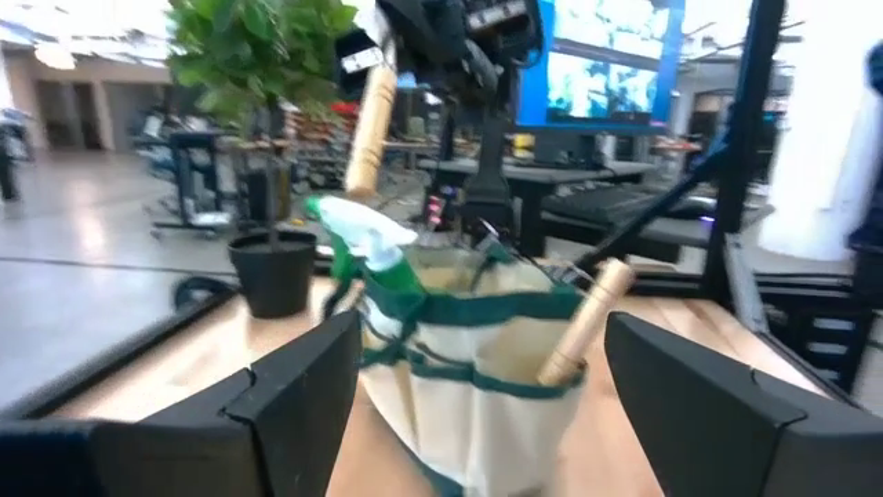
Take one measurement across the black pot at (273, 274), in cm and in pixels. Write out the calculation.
Physical size ≈ 9.0 cm
Opposite edges: (237, 275), (312, 275)
Size in pixels = 312 - 237 = 75 px
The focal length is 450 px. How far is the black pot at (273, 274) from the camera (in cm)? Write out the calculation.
Depth = focal length · physical size / size in pixels = 450 · 9.0 / 75 = 54.0 cm
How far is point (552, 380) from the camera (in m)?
0.25
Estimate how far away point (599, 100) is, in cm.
104.7
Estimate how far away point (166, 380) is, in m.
0.43
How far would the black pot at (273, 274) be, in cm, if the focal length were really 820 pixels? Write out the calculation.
Depth = focal length · physical size / size in pixels = 820 · 9.0 / 75 = 98.4 cm
